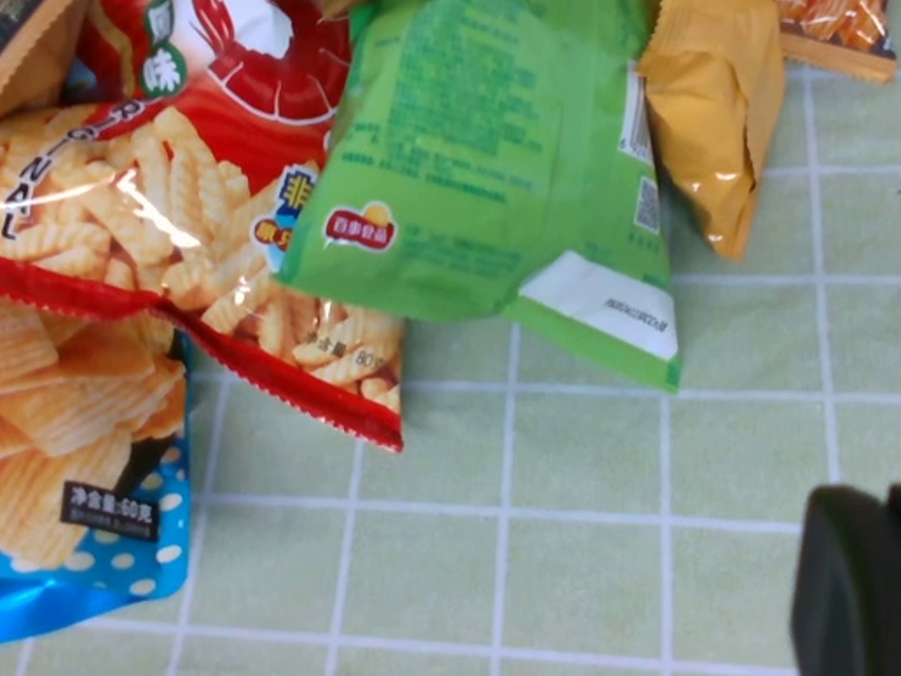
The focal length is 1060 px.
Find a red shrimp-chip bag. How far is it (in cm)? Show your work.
Pixel: (88, 212)
Edges: (154, 312), (247, 66)
Span in pixels = sqrt((247 - 154)^2 + (312 - 66)^2) = 263 px
True span: about 8.7 cm
Depth = focal length * true span / span in pixels = 1060 * 8.7 / 263 = 35.1 cm
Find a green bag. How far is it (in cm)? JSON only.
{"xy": [488, 186], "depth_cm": 28.7}
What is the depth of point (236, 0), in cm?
36.2
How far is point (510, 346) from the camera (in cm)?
36.1
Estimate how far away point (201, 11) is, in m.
0.37
